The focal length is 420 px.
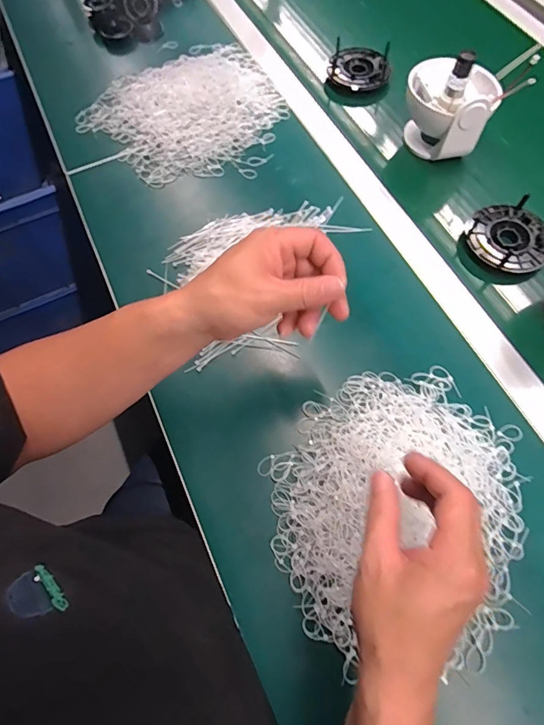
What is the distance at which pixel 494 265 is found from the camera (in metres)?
0.50

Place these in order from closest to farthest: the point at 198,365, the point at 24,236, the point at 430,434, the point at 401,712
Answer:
the point at 401,712 < the point at 430,434 < the point at 198,365 < the point at 24,236

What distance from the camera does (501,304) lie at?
1.881 feet

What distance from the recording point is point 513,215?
0.52 metres

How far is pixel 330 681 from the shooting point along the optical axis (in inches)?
13.46

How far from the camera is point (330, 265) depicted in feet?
1.07

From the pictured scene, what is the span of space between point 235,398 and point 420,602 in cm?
27.4

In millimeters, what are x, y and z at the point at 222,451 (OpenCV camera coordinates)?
(-53, 95, 445)

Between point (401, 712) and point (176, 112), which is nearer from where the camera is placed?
point (401, 712)

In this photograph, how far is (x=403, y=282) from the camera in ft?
1.66

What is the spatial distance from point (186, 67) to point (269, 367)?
0.52m

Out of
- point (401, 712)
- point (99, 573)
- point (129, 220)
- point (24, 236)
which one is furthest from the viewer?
point (24, 236)

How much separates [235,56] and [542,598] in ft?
2.71

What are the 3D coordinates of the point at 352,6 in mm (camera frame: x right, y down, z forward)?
(243, -1077, 1267)

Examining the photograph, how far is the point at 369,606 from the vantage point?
0.25 meters

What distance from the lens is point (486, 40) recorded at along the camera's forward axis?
104.1 centimetres

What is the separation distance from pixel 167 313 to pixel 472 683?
388mm

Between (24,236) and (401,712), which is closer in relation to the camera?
(401,712)

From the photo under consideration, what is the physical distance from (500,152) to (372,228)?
0.810ft

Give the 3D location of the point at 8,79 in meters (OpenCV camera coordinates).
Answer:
(-0.602, -0.645, 0.956)

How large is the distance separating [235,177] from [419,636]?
0.56 m

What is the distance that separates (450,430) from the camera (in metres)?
0.41

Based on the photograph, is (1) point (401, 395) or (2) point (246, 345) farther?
(2) point (246, 345)
